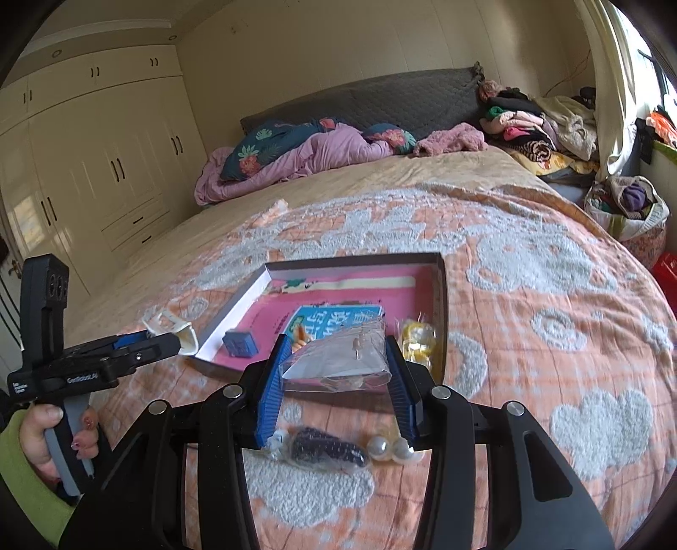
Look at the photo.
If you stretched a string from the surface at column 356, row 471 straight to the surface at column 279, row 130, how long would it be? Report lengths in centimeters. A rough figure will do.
178 cm.
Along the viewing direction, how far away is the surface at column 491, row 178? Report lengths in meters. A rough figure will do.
0.71 m.
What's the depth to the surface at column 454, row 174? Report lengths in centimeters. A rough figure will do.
83 cm.
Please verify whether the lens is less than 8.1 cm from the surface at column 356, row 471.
No.
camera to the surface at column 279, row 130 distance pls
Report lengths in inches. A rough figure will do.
59 in.
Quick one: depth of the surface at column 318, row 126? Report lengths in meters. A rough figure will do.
1.62 m.
